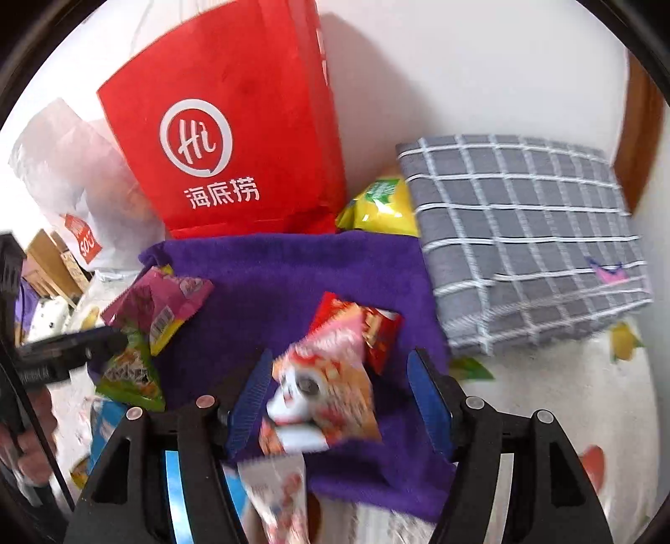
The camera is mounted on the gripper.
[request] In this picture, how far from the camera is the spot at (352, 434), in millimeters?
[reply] Roughly 119 millimeters from the viewpoint.
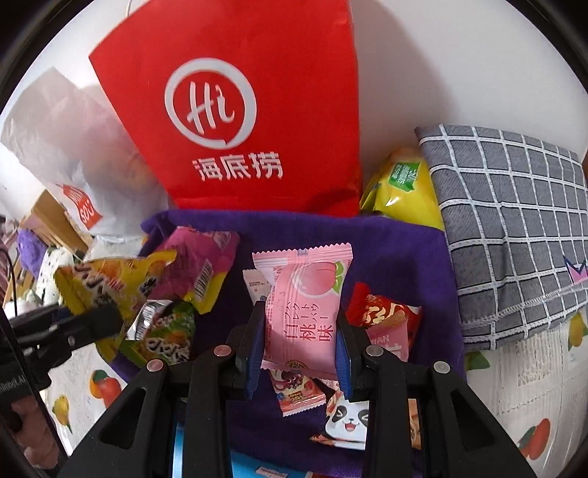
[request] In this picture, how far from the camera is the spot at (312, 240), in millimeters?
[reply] Roughly 222 millimeters from the viewpoint.
